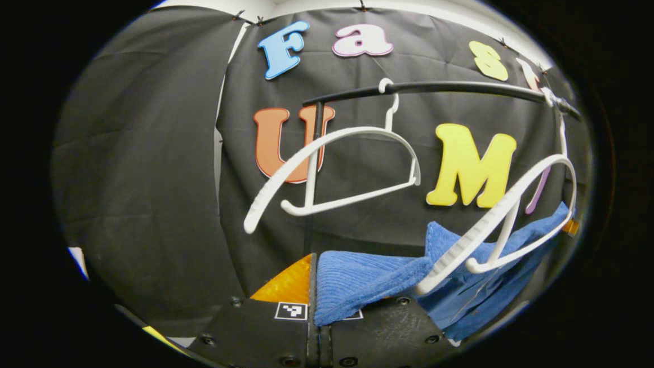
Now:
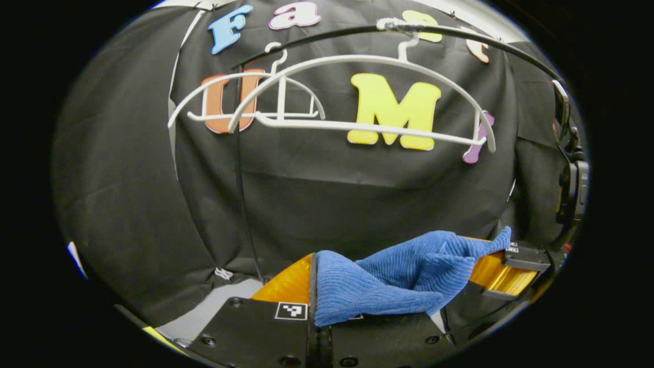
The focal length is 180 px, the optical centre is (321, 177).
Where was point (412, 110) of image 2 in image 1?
[491, 166]
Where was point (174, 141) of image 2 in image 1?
[218, 179]
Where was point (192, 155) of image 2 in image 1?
[239, 197]
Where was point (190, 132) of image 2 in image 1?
[237, 171]
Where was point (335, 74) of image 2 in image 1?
[417, 123]
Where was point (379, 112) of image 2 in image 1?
[461, 170]
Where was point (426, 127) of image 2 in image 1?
[502, 185]
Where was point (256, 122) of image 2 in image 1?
[324, 172]
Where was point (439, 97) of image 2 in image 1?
[515, 149]
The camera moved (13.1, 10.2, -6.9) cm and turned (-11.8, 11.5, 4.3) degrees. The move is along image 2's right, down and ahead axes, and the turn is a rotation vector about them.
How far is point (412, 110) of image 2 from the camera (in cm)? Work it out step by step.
Match in image 1: (491, 166)
Lens distortion: too large to triangulate
Depth: about 52.3 cm
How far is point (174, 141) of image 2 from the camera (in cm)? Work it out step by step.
Match in image 1: (218, 179)
Lens distortion: too large to triangulate
Depth: about 61.0 cm
